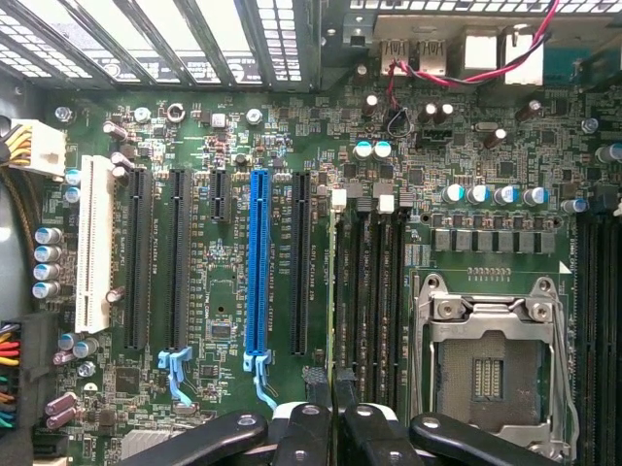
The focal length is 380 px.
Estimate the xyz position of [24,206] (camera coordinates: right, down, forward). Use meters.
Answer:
(-0.143, -0.016, 0.190)

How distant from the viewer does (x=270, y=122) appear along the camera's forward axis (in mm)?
197

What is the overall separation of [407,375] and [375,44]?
162 mm

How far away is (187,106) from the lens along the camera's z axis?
0.649 feet

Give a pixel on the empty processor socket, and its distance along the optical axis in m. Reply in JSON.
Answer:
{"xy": [486, 373], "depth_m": 0.189}

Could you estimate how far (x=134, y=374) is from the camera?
19.5cm

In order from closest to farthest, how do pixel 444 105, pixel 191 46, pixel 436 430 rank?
pixel 436 430
pixel 191 46
pixel 444 105

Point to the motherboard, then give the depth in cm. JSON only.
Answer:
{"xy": [224, 321], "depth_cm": 19.5}

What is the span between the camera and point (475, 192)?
0.617ft

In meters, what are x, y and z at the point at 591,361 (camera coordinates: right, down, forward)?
(0.140, 0.062, 0.189)

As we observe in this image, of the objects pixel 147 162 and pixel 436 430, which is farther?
pixel 147 162

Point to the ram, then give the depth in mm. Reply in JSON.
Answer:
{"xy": [335, 292], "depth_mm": 192}

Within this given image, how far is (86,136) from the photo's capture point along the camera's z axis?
7.80 inches

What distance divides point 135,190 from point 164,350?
0.08 m

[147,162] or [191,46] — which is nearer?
[191,46]

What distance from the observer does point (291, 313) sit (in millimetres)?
192

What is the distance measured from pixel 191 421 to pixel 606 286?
220 mm

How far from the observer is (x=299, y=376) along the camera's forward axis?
0.636 ft

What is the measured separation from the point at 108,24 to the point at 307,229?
11.8 cm

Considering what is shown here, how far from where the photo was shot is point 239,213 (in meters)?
0.20
